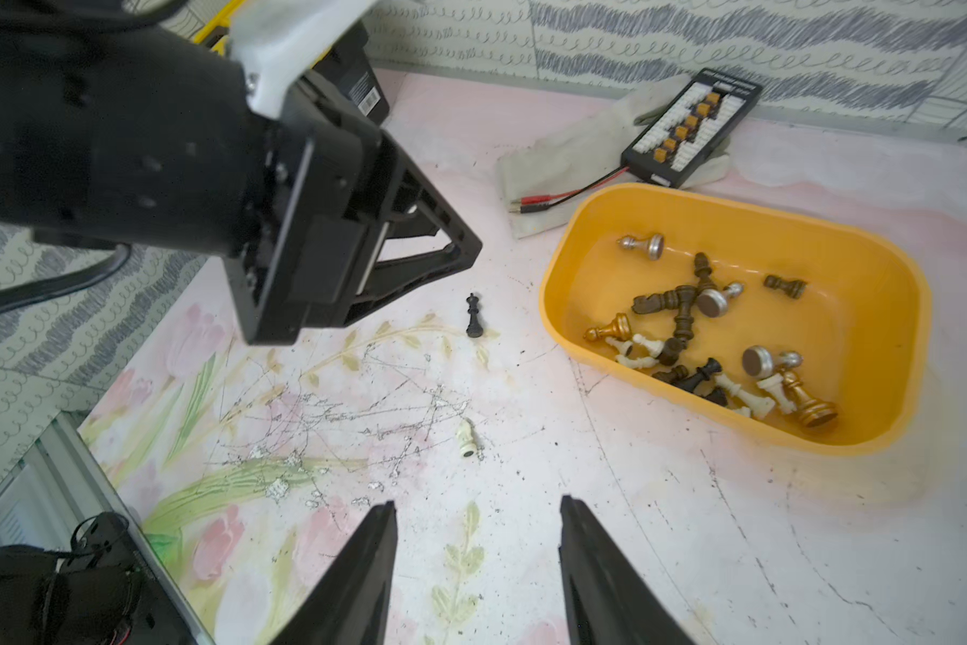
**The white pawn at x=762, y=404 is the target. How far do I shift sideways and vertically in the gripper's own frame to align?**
0.222 metres to the right, 0.093 metres down

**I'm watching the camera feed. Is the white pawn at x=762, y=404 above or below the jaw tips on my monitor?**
above

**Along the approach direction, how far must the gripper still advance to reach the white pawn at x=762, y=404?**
0.159 metres

